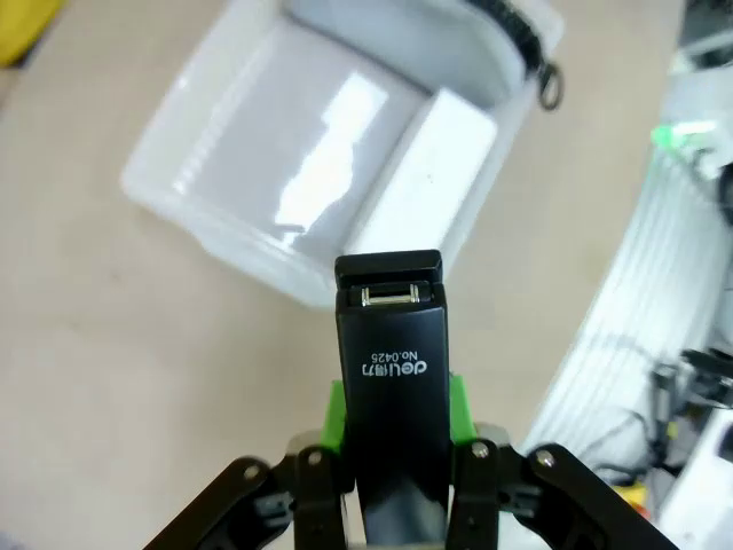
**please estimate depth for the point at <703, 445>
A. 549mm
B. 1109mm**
A

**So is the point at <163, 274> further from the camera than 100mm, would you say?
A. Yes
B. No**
A

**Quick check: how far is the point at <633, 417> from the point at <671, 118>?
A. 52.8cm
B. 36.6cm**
A

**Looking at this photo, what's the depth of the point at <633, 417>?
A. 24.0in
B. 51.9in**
A

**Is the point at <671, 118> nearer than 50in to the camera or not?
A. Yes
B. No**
A

